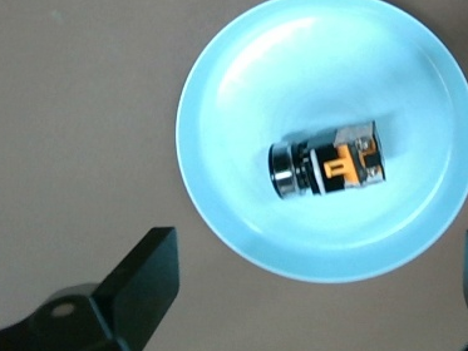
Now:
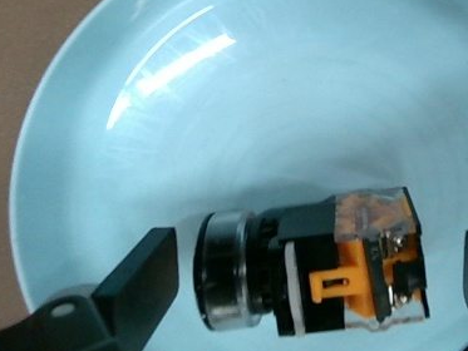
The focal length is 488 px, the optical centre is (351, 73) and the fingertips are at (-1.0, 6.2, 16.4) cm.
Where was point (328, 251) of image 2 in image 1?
[331, 151]
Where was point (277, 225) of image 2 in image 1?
[307, 144]
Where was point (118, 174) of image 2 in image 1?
[224, 130]
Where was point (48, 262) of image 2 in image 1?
[196, 177]
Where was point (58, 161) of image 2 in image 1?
[194, 126]
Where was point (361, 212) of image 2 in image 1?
[349, 134]
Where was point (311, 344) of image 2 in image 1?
[329, 198]
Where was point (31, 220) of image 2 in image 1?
[186, 156]
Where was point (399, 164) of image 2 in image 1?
[369, 109]
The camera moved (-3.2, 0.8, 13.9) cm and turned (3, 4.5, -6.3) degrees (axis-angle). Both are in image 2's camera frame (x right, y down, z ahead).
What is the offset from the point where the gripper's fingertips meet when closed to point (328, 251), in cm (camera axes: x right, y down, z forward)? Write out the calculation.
Match in image 1: (331, 151)
Lens distortion: small
With the camera's turn undone = (331, 151) rotated by (-3, -4.5, 6.3) degrees = (282, 173)
Parallax in y = 173 - 251 = -78 px
Pixels from centre = 173 - 73 = 100 px
Depth = (focal length × move down - pixels from centre × move ahead) / parallax = (488 × 0.8 - 100 × 13.9) / (-78) = (390.4 - 1390) / (-78) = -999.6 / (-78) = 12.8 cm
Right of the camera = (x - centre x) × depth / focal length = (328 - 351) × 12.8 / 488 = -0.6 cm
Down from the camera = (y - centre y) × depth / focal length = (251 - 73) × 12.8 / 488 = 4.7 cm
From the fingertips = (right, down, depth) - fingertips = (-0.6, 4.7, 12.8) - (-1.0, 6.2, 16.4) = (0.4, -1.5, -3.6) cm
Between the fingers? no
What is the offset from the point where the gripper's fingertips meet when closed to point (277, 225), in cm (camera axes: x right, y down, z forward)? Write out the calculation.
Match in image 1: (307, 144)
Lens distortion: small
With the camera's turn undone = (307, 144) rotated by (-3, -4.5, 6.3) degrees = (258, 164)
Parallax in y = 164 - 225 = -61 px
Pixels from centre = 164 - 73 = 91 px
Depth = (focal length × move down - pixels from centre × move ahead) / parallax = (488 × 0.8 - 91 × 13.9) / (-61) = (390.4 - 1264.9) / (-61) = -874.5 / (-61) = 14.3 cm
Right of the camera = (x - centre x) × depth / focal length = (277 - 351) × 14.3 / 488 = -2.2 cm
Down from the camera = (y - centre y) × depth / focal length = (225 - 73) × 14.3 / 488 = 4.5 cm
From the fingertips = (right, down, depth) - fingertips = (-2.2, 4.5, 14.3) - (-1.0, 6.2, 16.4) = (-1.2, -1.7, -2.1) cm
Between the fingers? no
